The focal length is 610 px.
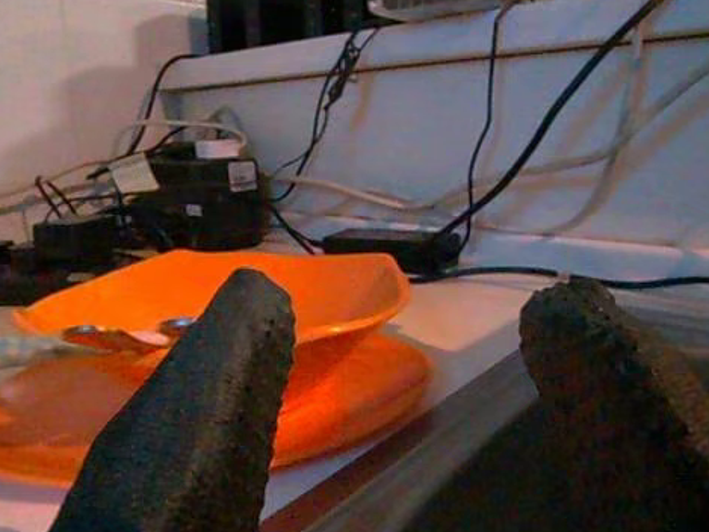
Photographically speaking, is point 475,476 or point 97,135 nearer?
point 475,476

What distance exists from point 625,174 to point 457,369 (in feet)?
0.768

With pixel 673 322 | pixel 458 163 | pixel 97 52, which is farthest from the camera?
pixel 97 52

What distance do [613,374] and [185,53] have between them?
2.935 ft

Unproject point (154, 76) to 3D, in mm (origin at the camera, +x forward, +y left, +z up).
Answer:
(838, 276, 264)

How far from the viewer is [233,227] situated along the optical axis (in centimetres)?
69.5

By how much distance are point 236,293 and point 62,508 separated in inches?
1.50

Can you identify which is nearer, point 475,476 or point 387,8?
point 475,476

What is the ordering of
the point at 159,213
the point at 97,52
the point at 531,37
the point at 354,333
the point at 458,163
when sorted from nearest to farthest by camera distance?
the point at 354,333 < the point at 531,37 < the point at 458,163 < the point at 159,213 < the point at 97,52

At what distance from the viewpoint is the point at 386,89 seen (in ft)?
1.989

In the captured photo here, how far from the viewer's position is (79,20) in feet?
2.483

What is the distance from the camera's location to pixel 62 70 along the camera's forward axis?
2.457 ft

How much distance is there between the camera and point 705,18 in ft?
1.313

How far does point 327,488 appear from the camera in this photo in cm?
24.8

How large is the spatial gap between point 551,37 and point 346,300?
28.2cm

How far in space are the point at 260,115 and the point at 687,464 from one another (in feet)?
2.406

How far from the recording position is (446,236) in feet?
1.837

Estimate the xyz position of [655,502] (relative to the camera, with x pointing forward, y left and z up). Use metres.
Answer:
(0.067, -0.034, -0.027)

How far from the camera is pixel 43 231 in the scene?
0.523 m

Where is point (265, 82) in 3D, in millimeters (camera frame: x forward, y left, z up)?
(728, 107, 222)

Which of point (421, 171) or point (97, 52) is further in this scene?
point (97, 52)

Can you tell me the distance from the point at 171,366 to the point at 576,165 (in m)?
0.478

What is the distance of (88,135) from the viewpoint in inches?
30.71
